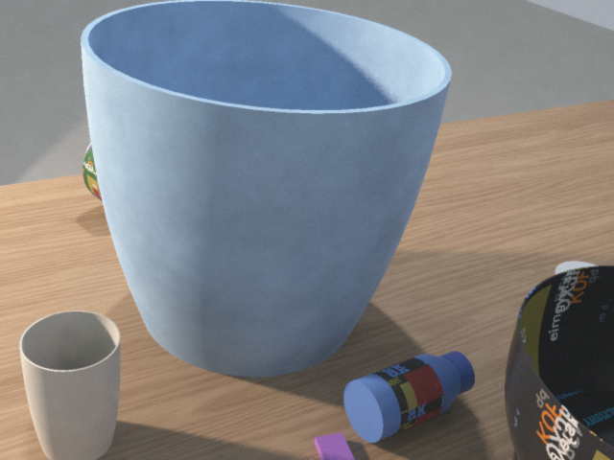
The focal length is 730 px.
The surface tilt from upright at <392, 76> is 3 deg.
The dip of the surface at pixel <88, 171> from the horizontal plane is 83 deg.
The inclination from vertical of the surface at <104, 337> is 1 deg.
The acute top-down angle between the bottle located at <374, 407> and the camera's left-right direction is 34 deg.
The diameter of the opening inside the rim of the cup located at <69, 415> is 2 inches.
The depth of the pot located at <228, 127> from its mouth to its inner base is 8 inches.
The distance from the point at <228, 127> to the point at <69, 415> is 7 inches.
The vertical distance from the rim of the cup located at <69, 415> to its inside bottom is 3 inches.
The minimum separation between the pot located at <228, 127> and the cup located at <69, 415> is 2 inches.
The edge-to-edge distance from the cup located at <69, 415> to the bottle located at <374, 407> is 6 inches.
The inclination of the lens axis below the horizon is 30 deg.
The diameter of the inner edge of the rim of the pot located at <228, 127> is 9 inches.
